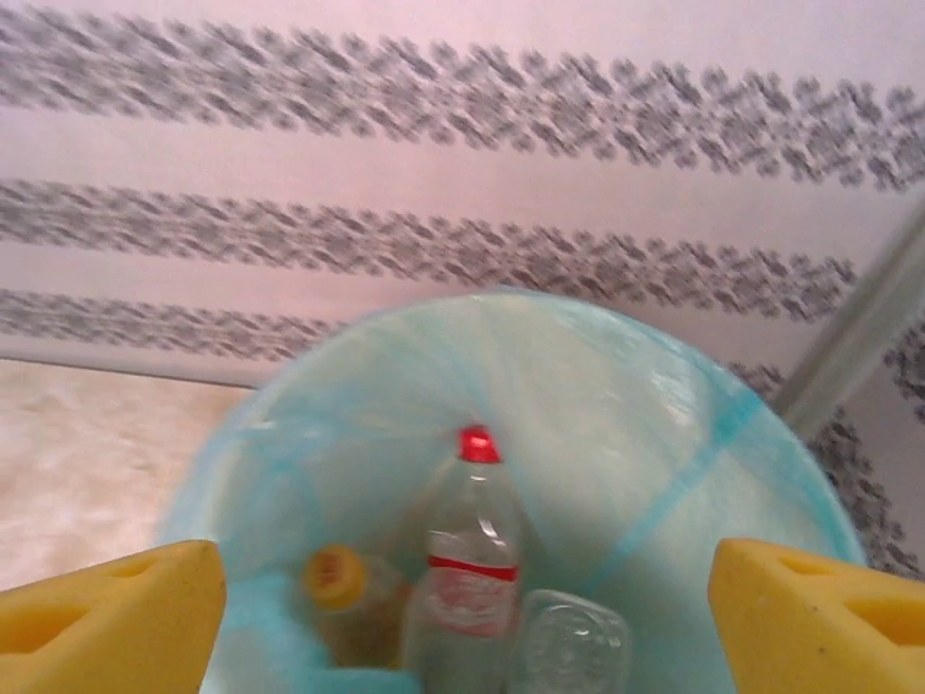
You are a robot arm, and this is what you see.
[INFO] sideways and up-down TCP shift to the red-capped bottle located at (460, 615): 0.001 meters to the left, 0.189 meters down
